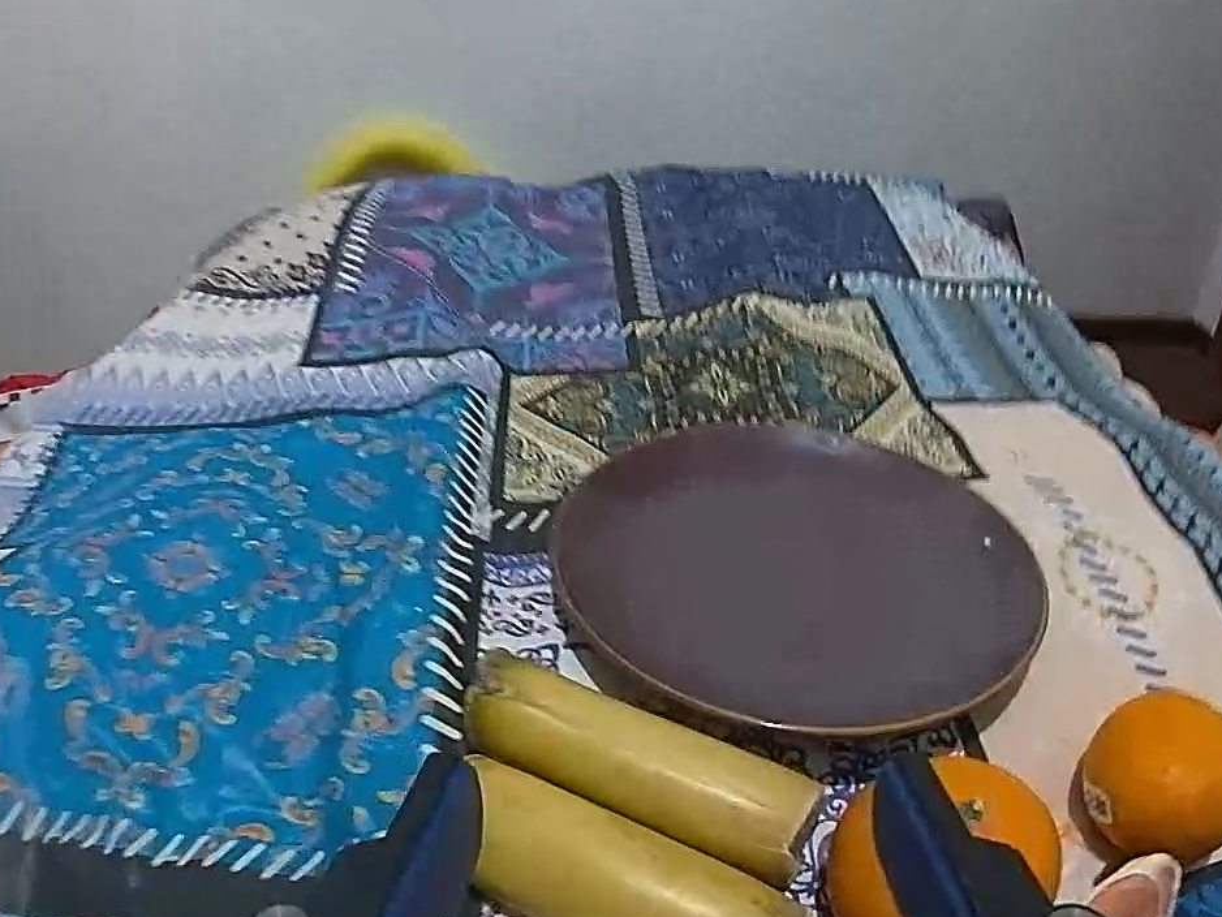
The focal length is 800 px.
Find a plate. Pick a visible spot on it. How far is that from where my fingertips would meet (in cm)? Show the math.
Where the fingertips would meet: pixel (678, 772), depth ≈ 13.1 cm
Plate: pixel (796, 578), depth ≈ 32.0 cm
Ahead = object depth − fingertip depth = 32.0 − 13.1 = 18.9 cm
Right of the fingertips ≈ 4.7 cm
Down from the fingertips ≈ -2.8 cm
Total distance = √(ahead² + right² + down²) = √(18.9² + 4.7² + (-2.8)²) = 19.7 cm
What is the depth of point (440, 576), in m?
0.295
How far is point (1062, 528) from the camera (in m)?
0.353
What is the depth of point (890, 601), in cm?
31.1
